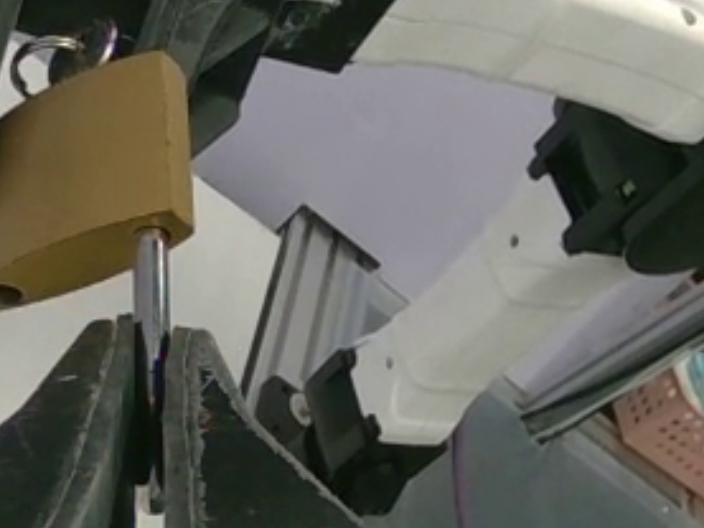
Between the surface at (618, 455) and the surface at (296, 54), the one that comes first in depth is the surface at (296, 54).
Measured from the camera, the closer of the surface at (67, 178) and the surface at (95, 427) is the surface at (95, 427).
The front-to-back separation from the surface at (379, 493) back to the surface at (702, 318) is 29.6 cm.
